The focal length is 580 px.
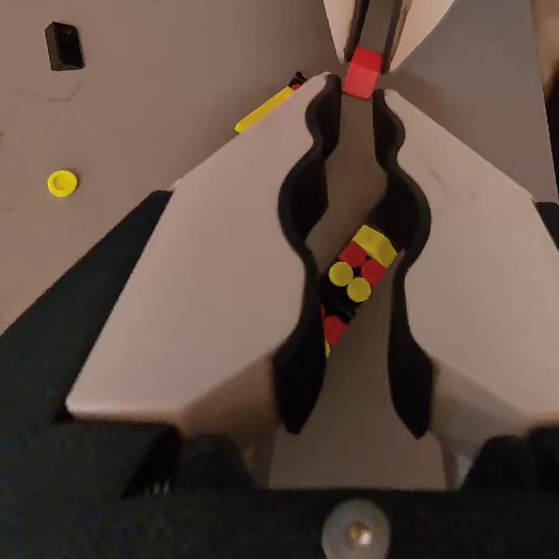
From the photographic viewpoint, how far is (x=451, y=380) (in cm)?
7.0

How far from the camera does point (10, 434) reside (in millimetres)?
72

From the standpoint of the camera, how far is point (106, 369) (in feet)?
0.252

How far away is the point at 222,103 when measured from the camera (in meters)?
0.205

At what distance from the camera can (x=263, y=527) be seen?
0.058 m

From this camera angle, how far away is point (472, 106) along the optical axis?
23.5 cm

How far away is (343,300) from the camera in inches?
7.71

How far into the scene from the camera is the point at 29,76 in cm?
19.0
